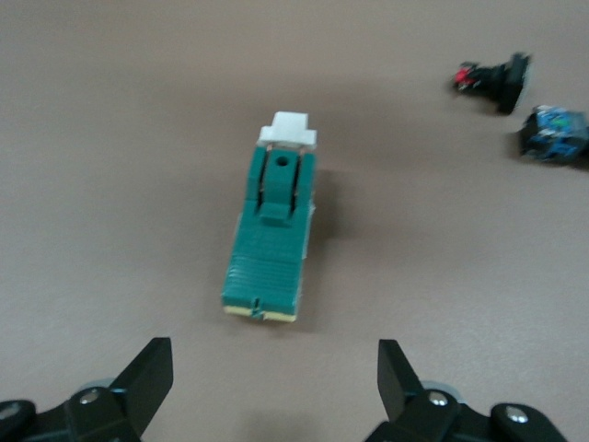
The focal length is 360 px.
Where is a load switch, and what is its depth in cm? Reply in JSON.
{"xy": [273, 231], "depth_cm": 22.2}
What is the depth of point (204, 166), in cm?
28.7
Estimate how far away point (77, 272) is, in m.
0.235
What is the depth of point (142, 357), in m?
0.131
